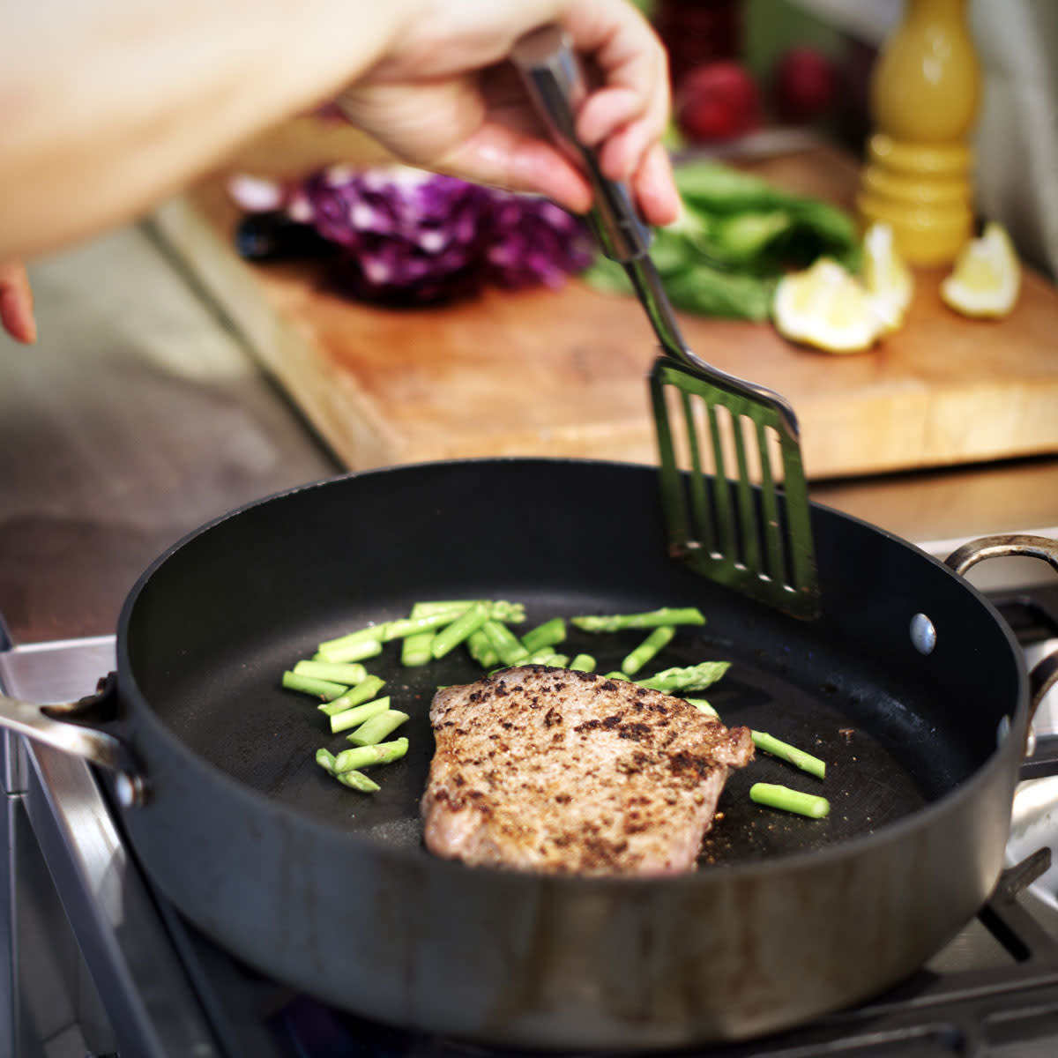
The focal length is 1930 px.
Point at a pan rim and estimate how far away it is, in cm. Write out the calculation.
Location: (572, 882)
Edges: (122, 678), (1004, 767)
Size in the image = sqrt((1004 - 122)**2 + (767 - 678)**2) = 886 px
Actual size ~ 25.2 cm
Depth = focal length * actual size / size in the image = 1930 * 25.2 / 886 = 54.9 cm
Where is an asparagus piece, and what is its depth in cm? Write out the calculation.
Location: (640, 619)
Edges: (571, 623), (703, 614)
Size in the image = sqrt((703 - 571)**2 + (623 - 614)**2) = 132 px
Actual size ~ 5.1 cm
Depth = focal length * actual size / size in the image = 1930 * 5.1 / 132 = 74.6 cm
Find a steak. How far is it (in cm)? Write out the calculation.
Location: (575, 776)
Edges: (432, 769), (746, 763)
Size in the image = sqrt((746 - 432)**2 + (769 - 763)**2) = 314 px
Actual size ~ 10.4 cm
Depth = focal length * actual size / size in the image = 1930 * 10.4 / 314 = 63.9 cm
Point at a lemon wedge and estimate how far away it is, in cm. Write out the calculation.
Location: (887, 275)
Edges: (876, 221), (896, 328)
Size in the image = sqrt((896 - 876)**2 + (328 - 221)**2) = 109 px
Actual size ~ 5.5 cm
Depth = focal length * actual size / size in the image = 1930 * 5.5 / 109 = 97.4 cm
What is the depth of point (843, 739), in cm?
69.9
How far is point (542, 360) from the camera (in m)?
0.944
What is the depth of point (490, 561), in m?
0.785
